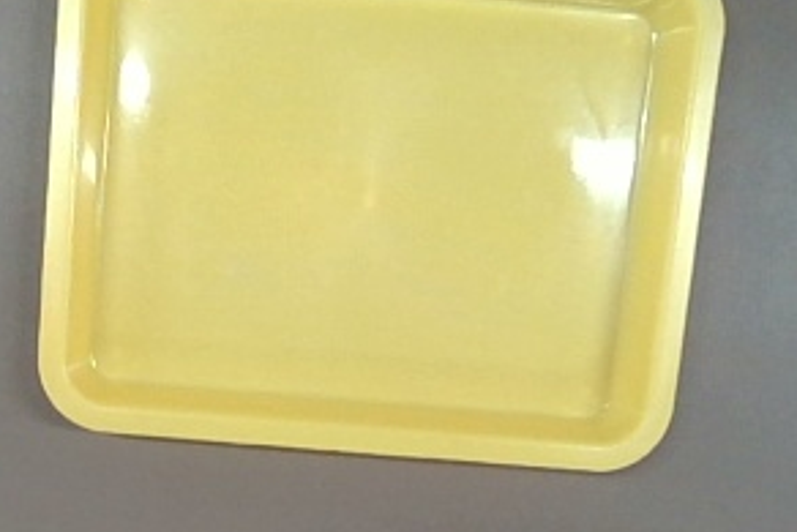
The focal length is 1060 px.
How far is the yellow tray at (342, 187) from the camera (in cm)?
54.5
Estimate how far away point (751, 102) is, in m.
0.56
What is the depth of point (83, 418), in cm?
55.5
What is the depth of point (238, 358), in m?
0.57
